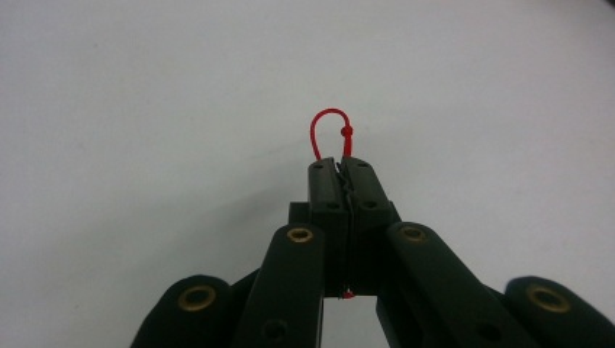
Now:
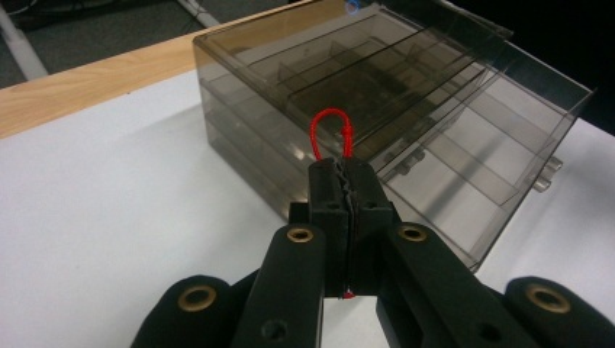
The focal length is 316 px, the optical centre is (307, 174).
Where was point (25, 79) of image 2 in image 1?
out of view
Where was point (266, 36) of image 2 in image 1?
out of view
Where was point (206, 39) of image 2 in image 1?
out of view
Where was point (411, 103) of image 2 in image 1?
out of view
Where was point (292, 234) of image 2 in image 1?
on the gripper
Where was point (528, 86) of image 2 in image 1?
out of view
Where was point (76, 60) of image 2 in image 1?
out of view
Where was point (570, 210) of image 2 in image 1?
out of view
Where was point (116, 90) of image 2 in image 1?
out of view
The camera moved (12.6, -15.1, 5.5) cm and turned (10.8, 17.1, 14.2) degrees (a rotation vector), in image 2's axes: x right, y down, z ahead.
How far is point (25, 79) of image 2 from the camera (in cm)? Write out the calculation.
Match in image 1: out of view, so can't triangulate
Estimated depth ≈ 117.0 cm
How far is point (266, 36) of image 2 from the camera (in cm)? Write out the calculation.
Match in image 1: out of view, so can't triangulate
Estimated depth ≈ 24.5 cm
